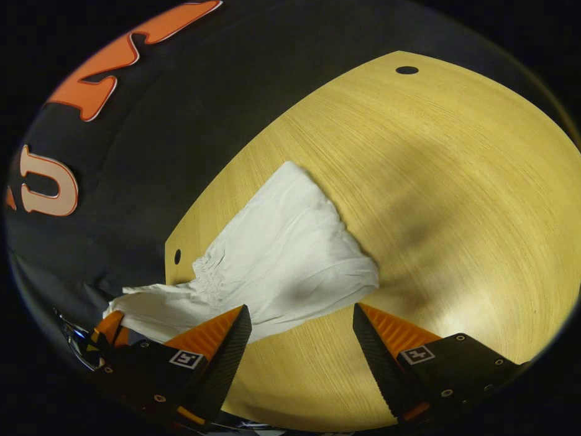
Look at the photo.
The z-distance from the camera to the point at column 306, row 154 is 348 mm.
The z-distance from the camera to the point at column 168, row 243 is 671 mm.
The z-distance from the camera to the point at column 422, row 101 is 226 mm.
The z-distance from the camera to the point at column 243, row 241 is 319 mm.
